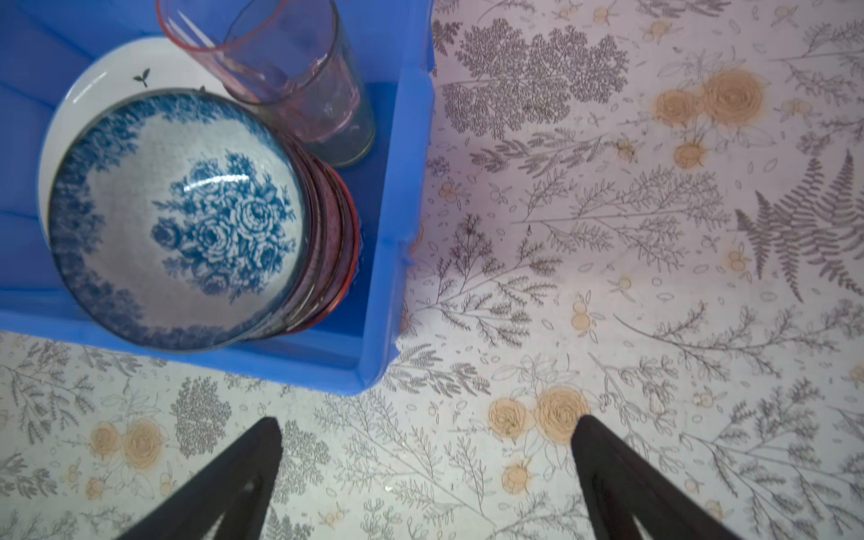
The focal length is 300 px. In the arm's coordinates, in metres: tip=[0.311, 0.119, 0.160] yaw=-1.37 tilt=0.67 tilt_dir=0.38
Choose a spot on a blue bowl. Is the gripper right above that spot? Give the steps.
Blue bowl: at (178, 212)
Where the gripper would land: (450, 369)
Error right in the picture ≈ -0.155 m
Error up in the picture ≈ 0.095 m
Picture right, in the arm's axes = (cos(yaw), sin(yaw)) = (cos(-1.37), sin(-1.37)) = (0.199, -0.980)
Picture up, in the arm's axes = (-sin(yaw), cos(yaw)) = (0.980, 0.199)
Move = error right × picture right + error up × picture up = -0.155 × (0.199, -0.980) + 0.095 × (0.980, 0.199) = (0.062, 0.171) m
New position = tip + move = (0.311, 0.119) + (0.062, 0.171) = (0.373, 0.290) m
Distance to move = √(0.062² + 0.171²) = 0.182 m
Lined up (within 0.02 m)? 0.182 ≥ 0.02, so no
